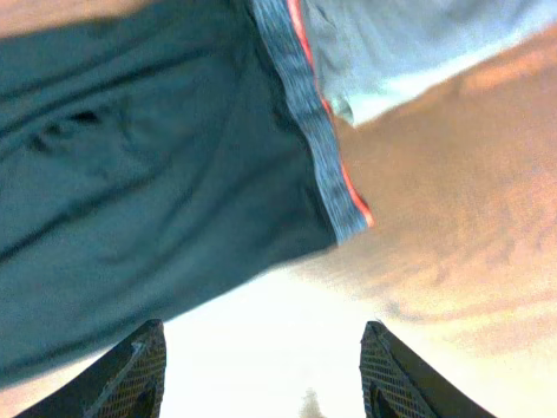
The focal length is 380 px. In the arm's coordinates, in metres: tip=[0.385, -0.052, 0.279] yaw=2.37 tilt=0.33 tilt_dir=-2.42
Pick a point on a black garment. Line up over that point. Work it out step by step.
Black garment: pixel (111, 129)
Going straight down, the gripper lands at: (257, 216)
Offset right in the picture: about -0.142 m
Offset up in the picture: about 0.084 m
Picture right, in the arm's axes = (cos(yaw), sin(yaw)) = (cos(2.37), sin(2.37)) = (-0.717, 0.697)
Picture up, in the arm's axes = (-sin(yaw), cos(yaw)) = (-0.697, -0.717)
Move = offset right * picture right + offset up * picture up = -0.142 * (-0.717, 0.697) + 0.084 * (-0.697, -0.717) = (0.043, -0.159) m
Target = tip + move = (0.385, -0.052) + (0.043, -0.159) = (0.428, -0.211) m
Distance to move = sqrt(0.043^2 + (-0.159)^2) = 0.165 m
Lined up before the move (within 0.02 m)? 0.165 >= 0.02, so no
